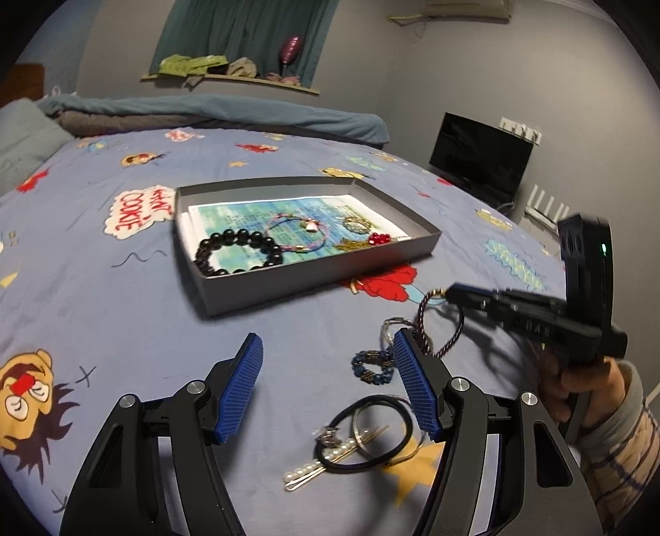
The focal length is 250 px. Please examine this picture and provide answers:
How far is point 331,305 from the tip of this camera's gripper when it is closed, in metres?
0.077

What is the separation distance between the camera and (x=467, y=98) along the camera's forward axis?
1405mm

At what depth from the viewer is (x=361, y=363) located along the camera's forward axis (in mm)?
163

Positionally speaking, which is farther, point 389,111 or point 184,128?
point 389,111

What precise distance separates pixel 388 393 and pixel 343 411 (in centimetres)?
3.6

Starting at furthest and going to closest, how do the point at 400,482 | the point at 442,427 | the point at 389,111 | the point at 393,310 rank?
the point at 389,111 > the point at 393,310 > the point at 400,482 > the point at 442,427

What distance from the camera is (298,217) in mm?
325

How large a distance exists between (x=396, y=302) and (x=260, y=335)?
0.406 ft

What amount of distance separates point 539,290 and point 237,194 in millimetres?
517

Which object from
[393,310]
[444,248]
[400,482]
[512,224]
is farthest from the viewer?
[512,224]

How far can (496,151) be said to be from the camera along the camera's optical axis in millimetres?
1210

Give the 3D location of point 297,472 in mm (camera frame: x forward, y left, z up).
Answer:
(96, 16, -98)

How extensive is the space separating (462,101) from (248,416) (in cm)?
220.9

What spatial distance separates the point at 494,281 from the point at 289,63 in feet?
9.468

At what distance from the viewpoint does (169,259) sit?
19.9cm

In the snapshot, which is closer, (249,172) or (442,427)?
(442,427)

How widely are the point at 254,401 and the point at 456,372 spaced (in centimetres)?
14.4

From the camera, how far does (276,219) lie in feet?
1.005

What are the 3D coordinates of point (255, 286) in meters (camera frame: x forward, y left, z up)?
(0.176, 0.054, -0.010)

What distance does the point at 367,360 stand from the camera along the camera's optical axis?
16.8 cm

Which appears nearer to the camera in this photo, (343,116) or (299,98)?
(343,116)

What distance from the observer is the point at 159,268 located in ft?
0.615

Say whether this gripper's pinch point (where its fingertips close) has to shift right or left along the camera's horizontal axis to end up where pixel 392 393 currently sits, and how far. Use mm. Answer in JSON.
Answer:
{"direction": "right", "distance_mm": 41}

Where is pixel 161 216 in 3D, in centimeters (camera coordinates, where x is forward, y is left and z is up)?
(24.9, 20.1, 6.7)

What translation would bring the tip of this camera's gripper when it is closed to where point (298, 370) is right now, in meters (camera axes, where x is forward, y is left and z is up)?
(0.020, 0.020, -0.026)

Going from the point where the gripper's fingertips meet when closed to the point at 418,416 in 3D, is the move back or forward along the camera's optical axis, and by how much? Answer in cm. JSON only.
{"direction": "back", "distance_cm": 5.3}

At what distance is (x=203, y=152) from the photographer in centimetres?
52.6
